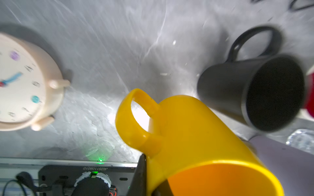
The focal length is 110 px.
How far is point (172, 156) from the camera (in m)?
0.062
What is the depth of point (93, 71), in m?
0.187
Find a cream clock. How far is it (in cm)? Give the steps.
Position in the image: (22, 82)
Endpoints: (35, 44), (35, 130)
Size in pixels = 130 − 44 = 86 px
Real size ≈ 12.0 cm
Distance from the camera = focal length × real size / size in pixels = 110 × 12.0 / 86 = 15.3 cm
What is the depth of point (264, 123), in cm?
13.8
